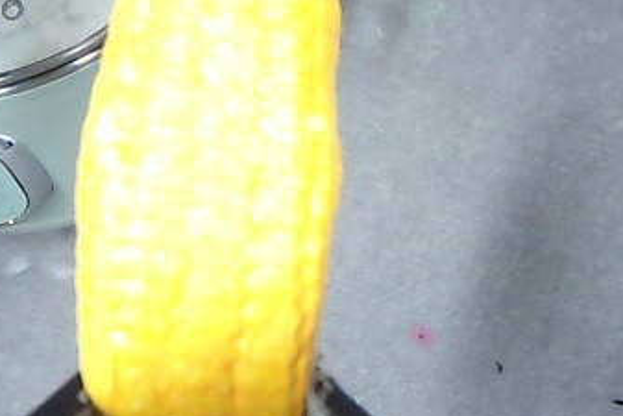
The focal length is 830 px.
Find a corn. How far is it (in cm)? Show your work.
Position in the image: (207, 156)
Edge pixels: (78, 267), (326, 273)
Span in the image = √((326 - 78)² + (273 - 267)²) = 248 px
Real span ≈ 3.3 cm
Distance from the camera = focal length · real span / span in the image = 830 · 3.3 / 248 = 11.0 cm
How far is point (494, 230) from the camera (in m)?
0.413
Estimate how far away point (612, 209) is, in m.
0.412
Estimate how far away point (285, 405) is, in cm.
11.3
